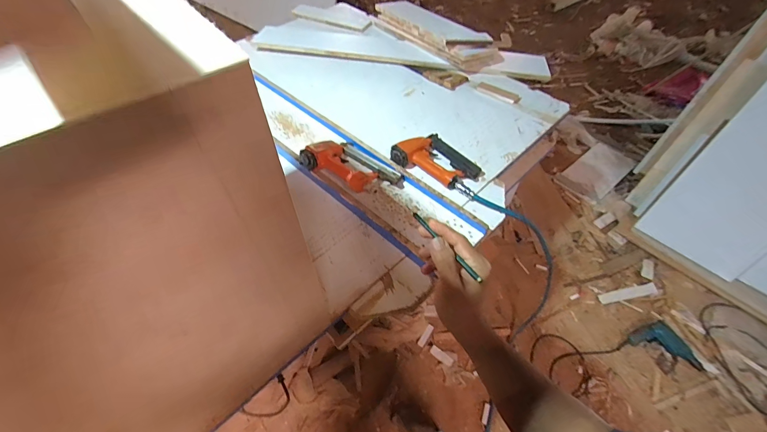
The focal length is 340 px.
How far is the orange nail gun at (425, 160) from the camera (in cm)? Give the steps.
Endpoints: (399, 141), (479, 179)
True size ~ 24.3 cm
Apparent size = sqrt((479 - 399)**2 + (179 - 141)**2) = 89 px
Distance = focal length * true size / apparent size = 340 * 24.3 / 89 = 92.8 cm
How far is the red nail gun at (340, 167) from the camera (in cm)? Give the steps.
Endpoints: (309, 144), (402, 188)
True size ~ 27.2 cm
Apparent size = sqrt((402 - 309)**2 + (188 - 144)**2) = 103 px
Distance = focal length * true size / apparent size = 340 * 27.2 / 103 = 89.8 cm
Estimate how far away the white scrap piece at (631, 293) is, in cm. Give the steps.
Endpoints: (598, 299), (656, 287)
True size ~ 27.0 cm
Apparent size = sqrt((656 - 598)**2 + (299 - 287)**2) = 59 px
Distance = focal length * true size / apparent size = 340 * 27.0 / 59 = 155.6 cm
